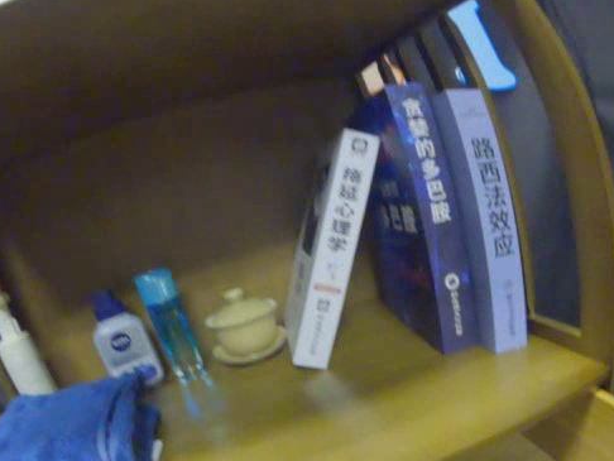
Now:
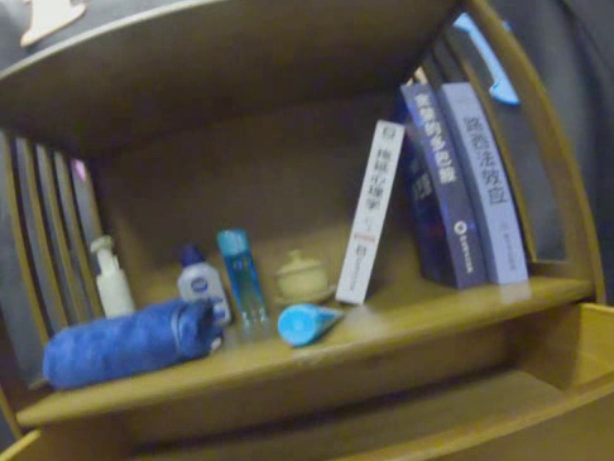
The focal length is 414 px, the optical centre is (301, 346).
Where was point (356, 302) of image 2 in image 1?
[319, 367]
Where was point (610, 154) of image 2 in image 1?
hidden
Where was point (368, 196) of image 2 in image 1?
[331, 232]
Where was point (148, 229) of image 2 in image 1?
[50, 265]
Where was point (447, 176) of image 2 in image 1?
[440, 214]
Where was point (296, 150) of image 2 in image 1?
[226, 154]
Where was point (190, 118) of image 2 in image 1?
[91, 119]
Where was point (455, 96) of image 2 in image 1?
[461, 108]
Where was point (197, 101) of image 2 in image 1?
[100, 99]
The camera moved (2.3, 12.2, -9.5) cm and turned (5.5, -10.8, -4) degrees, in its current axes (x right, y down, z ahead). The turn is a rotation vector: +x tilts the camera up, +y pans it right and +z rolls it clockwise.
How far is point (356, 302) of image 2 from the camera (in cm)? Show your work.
Same point in image 1: (319, 367)
Lens distortion: too large to triangulate
Estimated depth ≈ 47.9 cm
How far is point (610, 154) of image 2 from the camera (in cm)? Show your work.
Same point in image 1: hidden, so can't triangulate
Estimated depth ≈ 67.4 cm
